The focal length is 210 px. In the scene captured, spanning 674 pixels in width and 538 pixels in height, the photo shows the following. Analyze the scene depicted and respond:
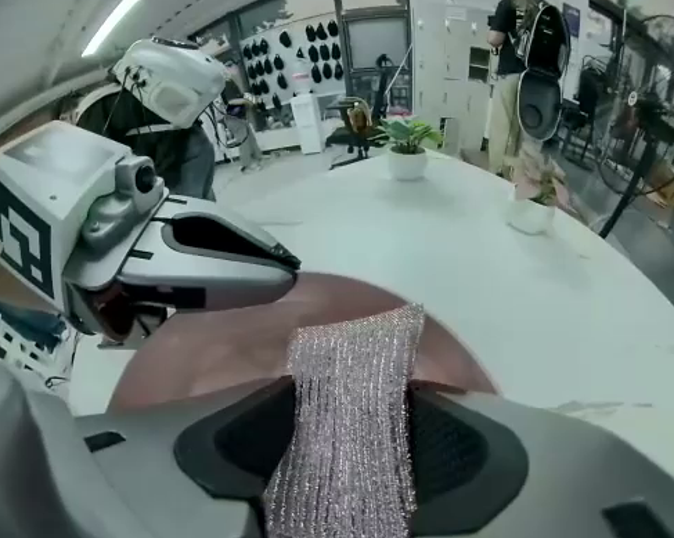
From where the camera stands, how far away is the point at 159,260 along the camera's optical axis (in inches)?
3.78

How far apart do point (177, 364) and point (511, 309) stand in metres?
0.261

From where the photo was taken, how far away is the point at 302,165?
8.298 feet

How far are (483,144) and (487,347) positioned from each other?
3225 millimetres

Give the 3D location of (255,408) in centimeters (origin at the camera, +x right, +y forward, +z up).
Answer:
(-2.9, 6.2, -4.9)

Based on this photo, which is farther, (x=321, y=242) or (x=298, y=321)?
(x=321, y=242)

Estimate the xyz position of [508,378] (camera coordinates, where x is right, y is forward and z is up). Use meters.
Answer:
(0.116, 0.104, -0.074)

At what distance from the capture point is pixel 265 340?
143 mm

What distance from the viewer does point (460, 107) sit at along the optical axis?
190.9cm

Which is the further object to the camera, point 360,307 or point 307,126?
point 307,126

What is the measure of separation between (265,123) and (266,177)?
1474mm

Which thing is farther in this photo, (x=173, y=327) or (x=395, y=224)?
(x=395, y=224)

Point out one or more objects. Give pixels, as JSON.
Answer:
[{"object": "scrubber", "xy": [352, 392]}]

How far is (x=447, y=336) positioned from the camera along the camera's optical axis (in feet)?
0.359

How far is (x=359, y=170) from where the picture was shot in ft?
1.128

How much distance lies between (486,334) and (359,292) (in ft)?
0.335

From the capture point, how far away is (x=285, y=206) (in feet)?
0.958

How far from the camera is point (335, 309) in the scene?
0.141 metres
